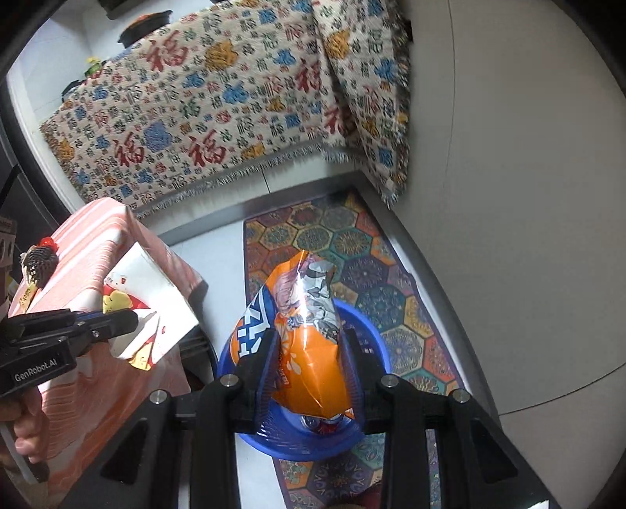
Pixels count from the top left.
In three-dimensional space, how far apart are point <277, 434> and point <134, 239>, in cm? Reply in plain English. As the crow flies, point <277, 434> to point <134, 239> is 42.0 centimeters.
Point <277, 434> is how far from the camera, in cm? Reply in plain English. Looking through the camera, point <277, 434> is about 35.1 centimeters away.
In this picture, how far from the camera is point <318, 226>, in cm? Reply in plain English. Looking through the camera, point <318, 226> is about 85.2 centimeters away.
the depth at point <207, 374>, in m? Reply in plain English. The range from the camera to point <207, 374> is 0.572 meters.
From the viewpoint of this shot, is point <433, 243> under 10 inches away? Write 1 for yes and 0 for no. 0
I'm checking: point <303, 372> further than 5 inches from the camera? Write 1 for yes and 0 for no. 0
